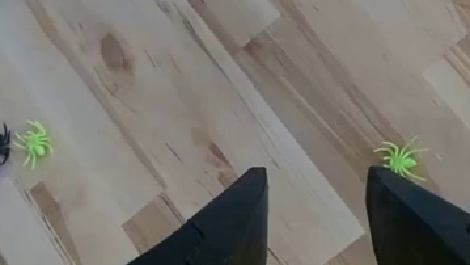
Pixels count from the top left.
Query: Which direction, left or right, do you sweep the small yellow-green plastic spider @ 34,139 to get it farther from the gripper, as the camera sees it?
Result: left
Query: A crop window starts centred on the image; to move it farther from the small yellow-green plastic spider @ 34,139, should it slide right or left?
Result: right
